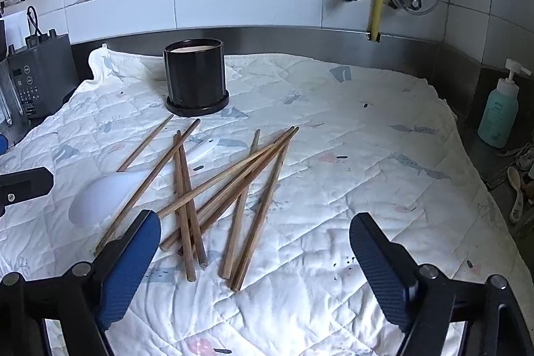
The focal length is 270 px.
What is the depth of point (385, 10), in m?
0.52
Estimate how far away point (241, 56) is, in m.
0.57
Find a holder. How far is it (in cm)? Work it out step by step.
Pixel: (196, 79)
Endpoints: (166, 81), (224, 74)
Span in the image = √((224 − 166)² + (81 − 74)²) = 58 px
Physical span ≈ 9.8 cm
Distance = focal length × physical span ÷ span in the image = 270 × 9.8 ÷ 58 = 45.6 cm
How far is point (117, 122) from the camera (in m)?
0.43
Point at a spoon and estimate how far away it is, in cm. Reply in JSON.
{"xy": [109, 193], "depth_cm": 27.7}
